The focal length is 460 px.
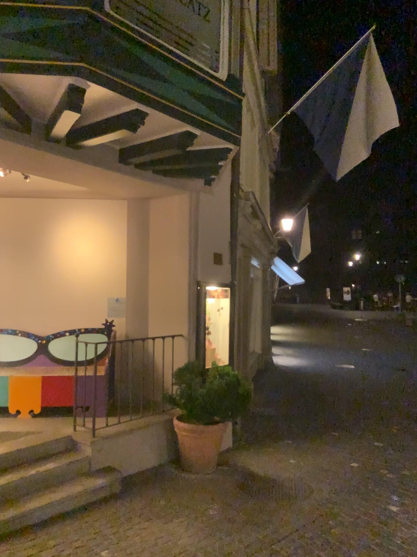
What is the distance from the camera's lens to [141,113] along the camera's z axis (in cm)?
348

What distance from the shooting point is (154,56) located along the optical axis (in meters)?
3.44

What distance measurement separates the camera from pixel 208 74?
3.92 m

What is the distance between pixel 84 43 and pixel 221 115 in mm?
1442

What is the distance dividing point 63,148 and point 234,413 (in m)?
3.00

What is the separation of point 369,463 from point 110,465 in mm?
2660

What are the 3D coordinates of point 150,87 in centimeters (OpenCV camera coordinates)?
(-42, -136, 339)

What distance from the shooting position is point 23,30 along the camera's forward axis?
9.63 ft

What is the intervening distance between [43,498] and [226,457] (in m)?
1.93

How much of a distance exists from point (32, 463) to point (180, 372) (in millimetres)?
1575

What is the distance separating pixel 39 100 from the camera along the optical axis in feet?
10.7

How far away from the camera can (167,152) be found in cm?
416

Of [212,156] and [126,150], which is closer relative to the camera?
[126,150]

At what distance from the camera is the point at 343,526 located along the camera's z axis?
11.6ft

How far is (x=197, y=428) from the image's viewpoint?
178 inches

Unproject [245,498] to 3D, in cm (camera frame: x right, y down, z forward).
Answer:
(32, 191, 393)

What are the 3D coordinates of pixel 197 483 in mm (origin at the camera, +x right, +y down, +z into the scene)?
(-90, 1908, 4207)

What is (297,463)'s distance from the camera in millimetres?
4750

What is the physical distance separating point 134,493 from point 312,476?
1706mm
